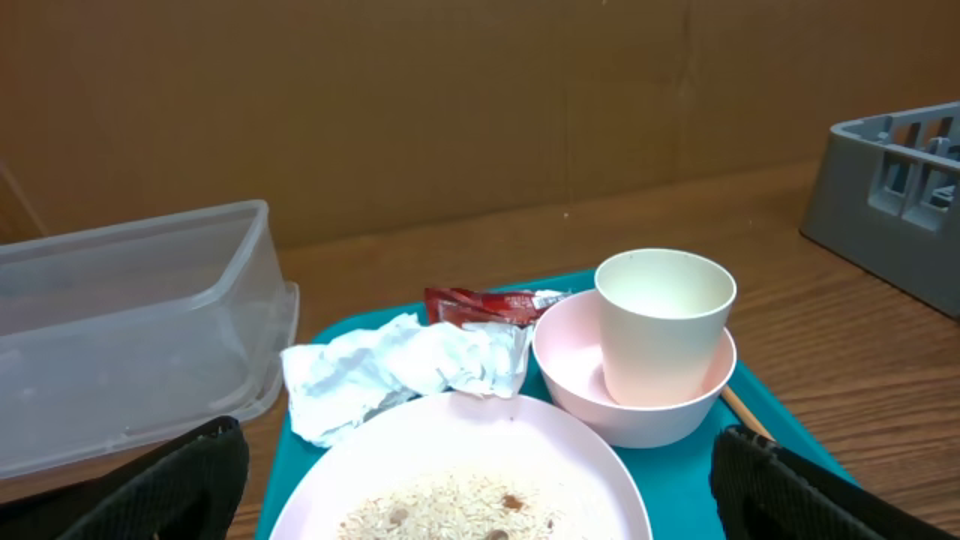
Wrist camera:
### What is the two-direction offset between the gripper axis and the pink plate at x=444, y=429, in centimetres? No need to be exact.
Move 2 cm left and 15 cm down.

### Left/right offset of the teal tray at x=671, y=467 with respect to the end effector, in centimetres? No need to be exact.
11 cm right, roughly.

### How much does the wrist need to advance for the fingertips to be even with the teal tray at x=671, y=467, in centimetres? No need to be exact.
About 13 cm along the axis.

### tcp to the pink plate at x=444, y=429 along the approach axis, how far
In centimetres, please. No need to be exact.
Still 15 cm.

